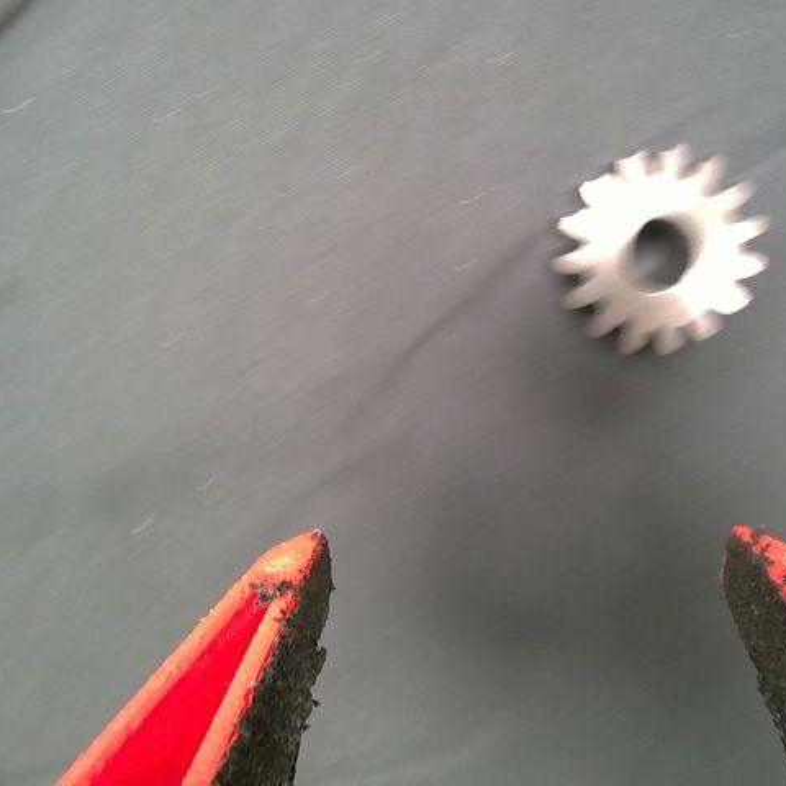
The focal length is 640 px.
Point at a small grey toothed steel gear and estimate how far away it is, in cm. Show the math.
Location: (649, 187)
Endpoints: (626, 159), (695, 340)
Size in pixels = √((695 - 626)² + (340 - 159)²) = 194 px
Real size ≈ 4.0 cm
Depth = focal length · real size / size in pixels = 640 · 4.0 / 194 = 13.2 cm
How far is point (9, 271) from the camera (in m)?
0.152
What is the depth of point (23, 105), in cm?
14.3
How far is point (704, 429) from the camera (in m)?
0.163
